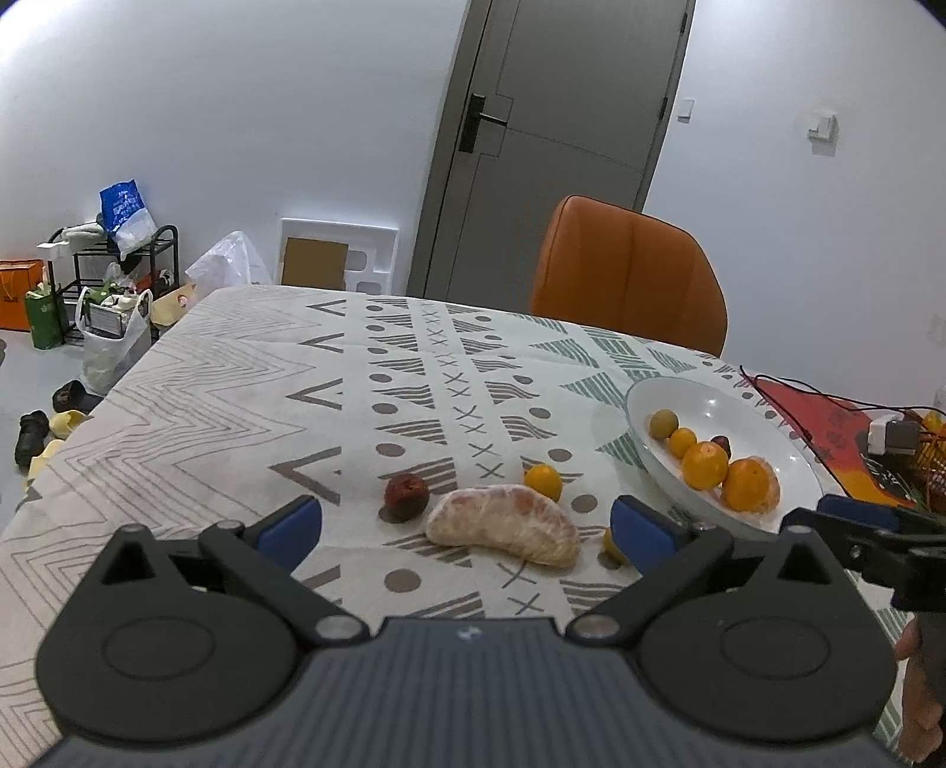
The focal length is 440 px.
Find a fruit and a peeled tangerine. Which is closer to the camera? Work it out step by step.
Fruit: pixel (704, 462), depth ≈ 30.0 cm
Peeled tangerine: pixel (510, 518), depth ≈ 24.0 cm
Comparison: 24.0 < 30.0
Closer: peeled tangerine
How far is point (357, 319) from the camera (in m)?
0.440
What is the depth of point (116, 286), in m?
1.224
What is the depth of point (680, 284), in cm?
82.2
